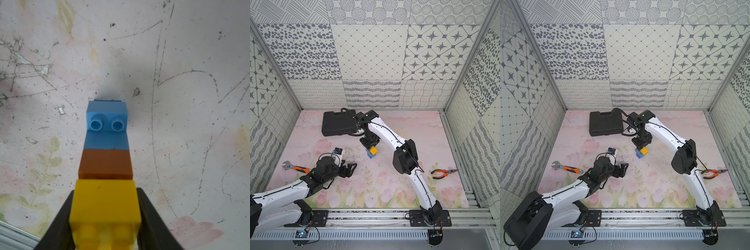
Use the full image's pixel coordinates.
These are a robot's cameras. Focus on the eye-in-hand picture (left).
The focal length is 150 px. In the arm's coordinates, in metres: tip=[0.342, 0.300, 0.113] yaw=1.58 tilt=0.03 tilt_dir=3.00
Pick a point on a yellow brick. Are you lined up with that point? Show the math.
Yellow brick: pixel (105, 205)
Going straight down, the gripper lands at: (105, 122)
Error right in the picture ≈ -0.001 m
Error up in the picture ≈ 0.017 m (measured in the arm's xy plane; from this camera angle, the point appears below the landing spot)
Picture right, in the arm's axes = (cos(yaw), sin(yaw)) = (cos(1.58), sin(1.58)) = (-0.009, 1.000)
Picture up, in the arm's axes = (-sin(yaw), cos(yaw)) = (-1.000, -0.009)
Move = error right * picture right + error up * picture up = -0.001 * (-0.009, 1.000) + 0.017 * (-1.000, -0.009) = (-0.017, -0.001) m
New position = tip + move = (0.342, 0.300) + (-0.017, -0.001) = (0.325, 0.299) m
Length of the move = sqrt((-0.017)^2 + (-0.001)^2) = 0.017 m
Lined up (within 0.02 m)? 0.017 < 0.02, so yes
